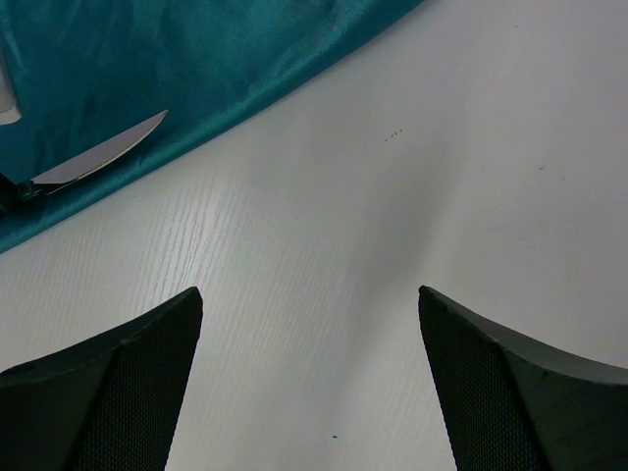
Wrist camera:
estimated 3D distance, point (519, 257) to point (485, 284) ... 1.2 in
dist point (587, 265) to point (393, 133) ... 6.5 in
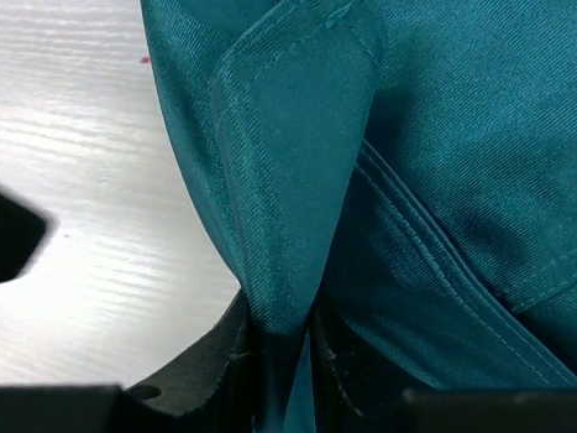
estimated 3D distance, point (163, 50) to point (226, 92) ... 0.8 in
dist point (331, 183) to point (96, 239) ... 4.3 in
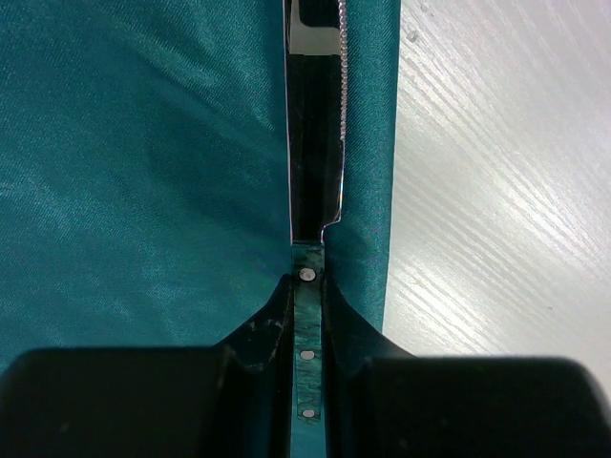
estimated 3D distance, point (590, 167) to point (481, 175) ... 1.9 in
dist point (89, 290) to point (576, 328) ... 9.6 in
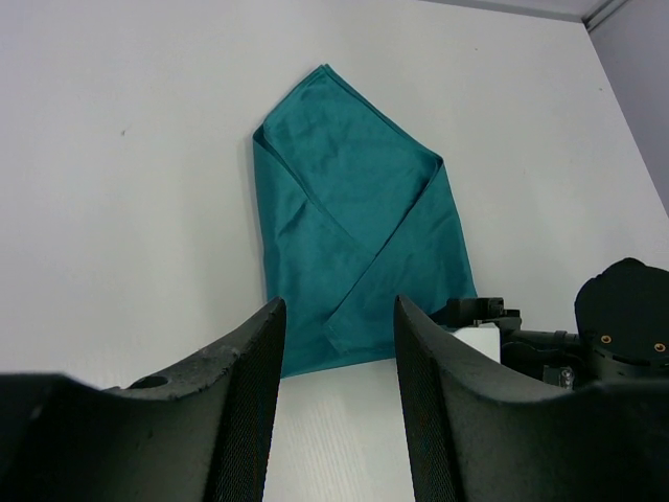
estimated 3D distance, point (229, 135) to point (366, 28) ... 10.0 in
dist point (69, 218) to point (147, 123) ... 4.5 in
